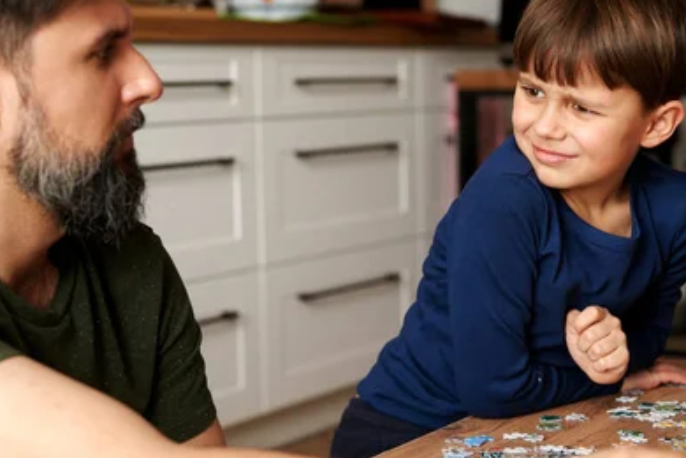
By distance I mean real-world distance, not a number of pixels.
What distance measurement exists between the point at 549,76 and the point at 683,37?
19 centimetres

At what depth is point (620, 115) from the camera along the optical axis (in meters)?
1.58

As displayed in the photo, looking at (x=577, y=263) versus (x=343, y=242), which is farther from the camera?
(x=343, y=242)

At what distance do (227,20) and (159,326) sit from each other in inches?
79.8

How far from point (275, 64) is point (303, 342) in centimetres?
81

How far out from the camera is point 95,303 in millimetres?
1328

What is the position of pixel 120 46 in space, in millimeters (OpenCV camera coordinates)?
(-208, -170, 1215)

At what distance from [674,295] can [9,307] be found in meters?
0.91

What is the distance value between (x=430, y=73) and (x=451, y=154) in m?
0.29

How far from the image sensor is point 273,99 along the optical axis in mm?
3554

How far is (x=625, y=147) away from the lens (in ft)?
5.29

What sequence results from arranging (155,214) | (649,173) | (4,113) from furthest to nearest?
(155,214)
(649,173)
(4,113)

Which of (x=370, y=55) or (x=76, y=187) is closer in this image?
(x=76, y=187)

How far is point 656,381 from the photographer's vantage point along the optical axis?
4.65ft

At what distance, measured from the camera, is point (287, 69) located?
3586 mm

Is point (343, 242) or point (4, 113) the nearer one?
point (4, 113)

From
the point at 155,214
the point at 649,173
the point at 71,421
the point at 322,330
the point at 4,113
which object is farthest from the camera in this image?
the point at 322,330

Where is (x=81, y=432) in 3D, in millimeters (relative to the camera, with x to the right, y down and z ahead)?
(-182, 141, 901)

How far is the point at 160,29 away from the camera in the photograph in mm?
3140

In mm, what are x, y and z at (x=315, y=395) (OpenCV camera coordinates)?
(-80, 489, 3771)

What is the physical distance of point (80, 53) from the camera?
3.87 feet

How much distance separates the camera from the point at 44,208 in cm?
123

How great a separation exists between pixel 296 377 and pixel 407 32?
1130 mm
